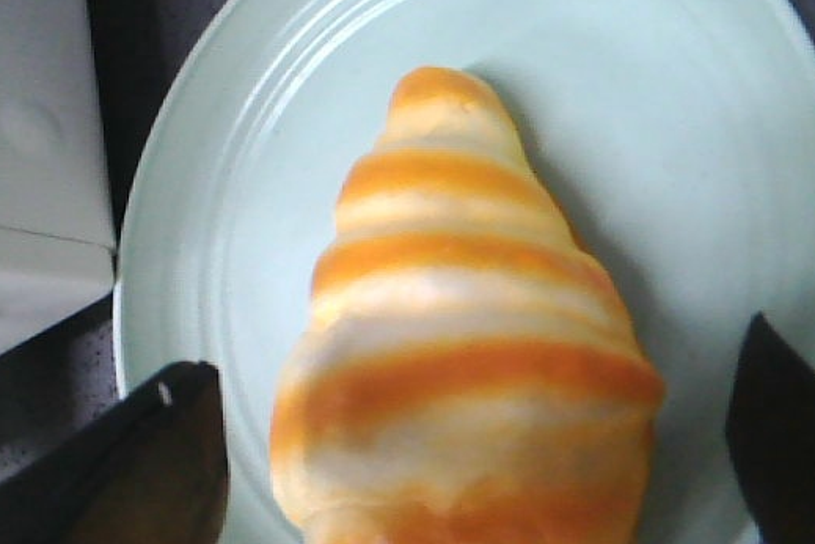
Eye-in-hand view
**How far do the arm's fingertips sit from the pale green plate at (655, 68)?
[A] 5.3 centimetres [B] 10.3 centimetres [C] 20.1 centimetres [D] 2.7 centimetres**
B

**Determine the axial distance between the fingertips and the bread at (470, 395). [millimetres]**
10 millimetres.

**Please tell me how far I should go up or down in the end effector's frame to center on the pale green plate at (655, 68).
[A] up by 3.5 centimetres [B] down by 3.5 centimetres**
A

